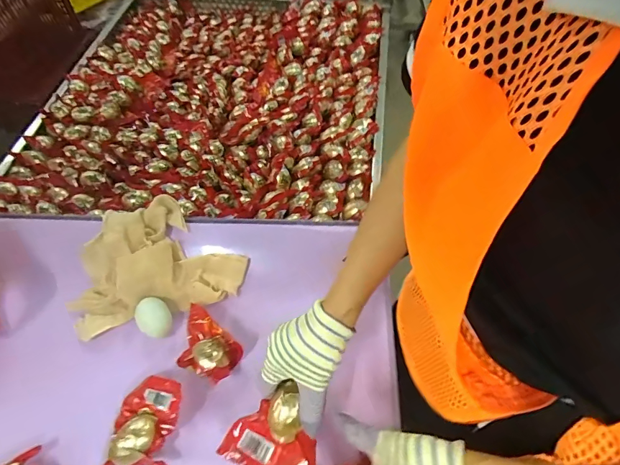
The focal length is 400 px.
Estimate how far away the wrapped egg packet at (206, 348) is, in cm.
51.8
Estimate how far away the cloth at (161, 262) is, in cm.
58.9
